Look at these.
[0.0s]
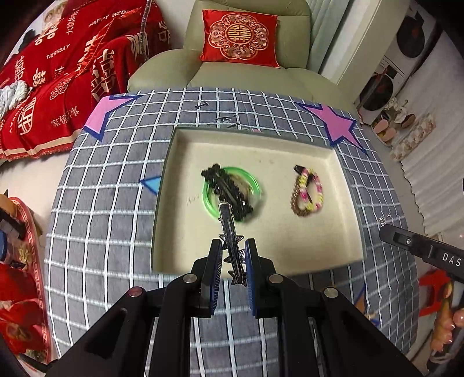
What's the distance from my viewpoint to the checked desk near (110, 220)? 8.1 inches
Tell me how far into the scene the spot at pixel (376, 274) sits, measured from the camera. 9.1 inches
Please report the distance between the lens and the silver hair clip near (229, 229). 5.2 inches
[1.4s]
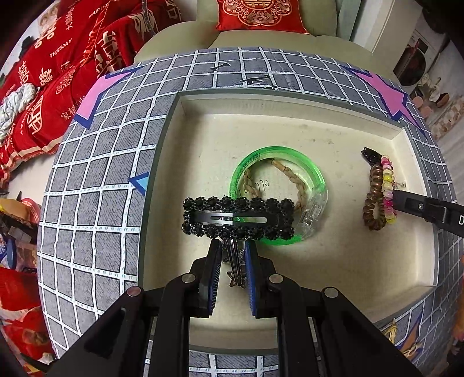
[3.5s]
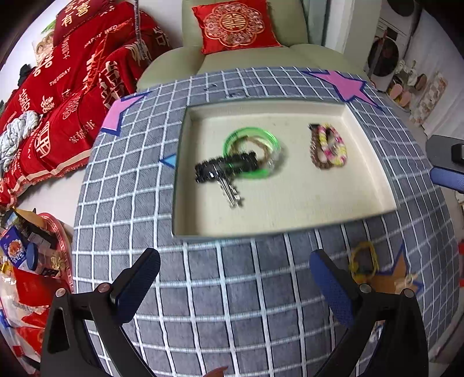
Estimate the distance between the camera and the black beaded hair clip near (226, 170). 8.5 inches
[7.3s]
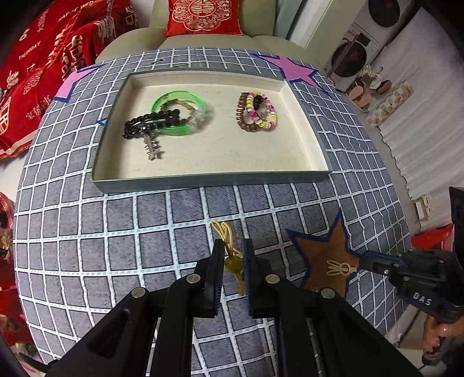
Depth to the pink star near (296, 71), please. 15.2 inches
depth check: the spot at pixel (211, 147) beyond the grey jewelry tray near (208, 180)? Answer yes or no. yes
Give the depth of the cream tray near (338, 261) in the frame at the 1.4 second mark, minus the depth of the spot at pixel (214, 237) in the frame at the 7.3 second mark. -2.3 inches
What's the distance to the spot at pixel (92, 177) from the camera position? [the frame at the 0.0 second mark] 8.9 inches
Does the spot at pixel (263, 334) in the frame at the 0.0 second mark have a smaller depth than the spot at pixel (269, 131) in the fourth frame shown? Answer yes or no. yes
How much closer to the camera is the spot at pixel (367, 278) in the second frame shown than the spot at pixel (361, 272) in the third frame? 1.9 inches
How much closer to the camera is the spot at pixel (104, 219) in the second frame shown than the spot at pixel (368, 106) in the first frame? 45.2 inches
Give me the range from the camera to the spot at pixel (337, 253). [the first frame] 9.3 inches
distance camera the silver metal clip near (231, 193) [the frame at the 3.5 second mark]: 8.5 inches
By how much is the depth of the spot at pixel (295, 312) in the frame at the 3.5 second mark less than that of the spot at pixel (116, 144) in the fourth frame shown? 1.1 inches
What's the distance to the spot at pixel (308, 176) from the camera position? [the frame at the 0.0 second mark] 10.7 inches
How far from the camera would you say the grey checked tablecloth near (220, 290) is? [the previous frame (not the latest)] 7.0 inches
